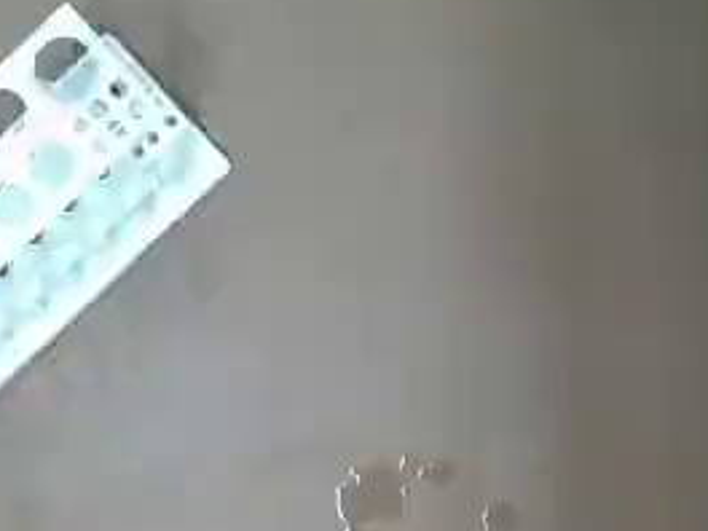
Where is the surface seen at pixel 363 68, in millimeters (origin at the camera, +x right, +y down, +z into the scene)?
(6, -110, 609)

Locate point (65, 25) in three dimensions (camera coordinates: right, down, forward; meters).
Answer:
(-0.136, -0.113, 0.517)

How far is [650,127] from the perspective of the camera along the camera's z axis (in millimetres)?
607

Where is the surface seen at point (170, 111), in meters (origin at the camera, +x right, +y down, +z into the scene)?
(-0.102, -0.085, 0.604)

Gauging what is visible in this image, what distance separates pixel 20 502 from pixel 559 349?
33.9 centimetres

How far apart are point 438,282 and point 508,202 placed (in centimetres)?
6.2

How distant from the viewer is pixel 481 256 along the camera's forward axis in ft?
2.02

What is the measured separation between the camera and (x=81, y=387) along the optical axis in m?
0.62

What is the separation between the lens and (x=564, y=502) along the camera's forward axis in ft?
2.04

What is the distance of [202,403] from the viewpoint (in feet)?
2.04

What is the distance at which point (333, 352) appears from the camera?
62.0cm

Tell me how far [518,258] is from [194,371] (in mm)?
203

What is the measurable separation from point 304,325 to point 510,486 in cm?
15.9

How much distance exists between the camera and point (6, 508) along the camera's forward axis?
0.63 m

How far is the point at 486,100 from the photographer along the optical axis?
1.996 feet

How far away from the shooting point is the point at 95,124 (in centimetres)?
51.5

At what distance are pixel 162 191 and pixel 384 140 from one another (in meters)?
0.13

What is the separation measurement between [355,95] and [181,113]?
99 millimetres
